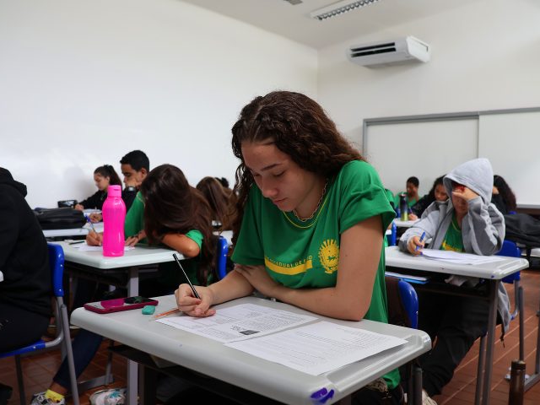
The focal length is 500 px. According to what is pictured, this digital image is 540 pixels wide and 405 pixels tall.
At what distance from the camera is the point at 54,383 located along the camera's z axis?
2.02 meters

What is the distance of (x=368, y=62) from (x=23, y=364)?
639cm

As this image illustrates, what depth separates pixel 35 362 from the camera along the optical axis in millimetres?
2825

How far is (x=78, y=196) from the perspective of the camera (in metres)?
5.52

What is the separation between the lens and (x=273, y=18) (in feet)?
23.6

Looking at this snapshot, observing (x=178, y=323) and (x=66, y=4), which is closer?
(x=178, y=323)

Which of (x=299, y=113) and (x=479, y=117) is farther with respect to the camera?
(x=479, y=117)

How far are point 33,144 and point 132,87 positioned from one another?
138 centimetres

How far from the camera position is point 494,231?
2.33 meters

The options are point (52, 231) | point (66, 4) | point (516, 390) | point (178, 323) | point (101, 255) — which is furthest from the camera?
point (66, 4)

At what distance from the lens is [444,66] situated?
723cm

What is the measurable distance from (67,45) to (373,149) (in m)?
4.66

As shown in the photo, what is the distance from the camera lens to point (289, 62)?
318 inches

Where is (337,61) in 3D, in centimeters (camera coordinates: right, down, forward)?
(111, -235, 833)

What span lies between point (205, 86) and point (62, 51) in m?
1.97

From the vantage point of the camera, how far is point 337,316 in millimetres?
1075

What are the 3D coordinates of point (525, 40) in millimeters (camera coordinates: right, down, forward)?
(3281, -2077, 6488)

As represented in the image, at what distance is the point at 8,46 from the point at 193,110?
2.36 metres

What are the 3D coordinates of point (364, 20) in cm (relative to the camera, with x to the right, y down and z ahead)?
(140, -268, 739)

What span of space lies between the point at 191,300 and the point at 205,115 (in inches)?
232

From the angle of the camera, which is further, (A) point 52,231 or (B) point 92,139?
(B) point 92,139

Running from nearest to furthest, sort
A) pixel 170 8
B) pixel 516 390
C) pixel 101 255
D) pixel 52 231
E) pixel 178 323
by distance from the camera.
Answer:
1. pixel 178 323
2. pixel 516 390
3. pixel 101 255
4. pixel 52 231
5. pixel 170 8

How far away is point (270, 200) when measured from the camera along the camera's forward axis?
131 cm
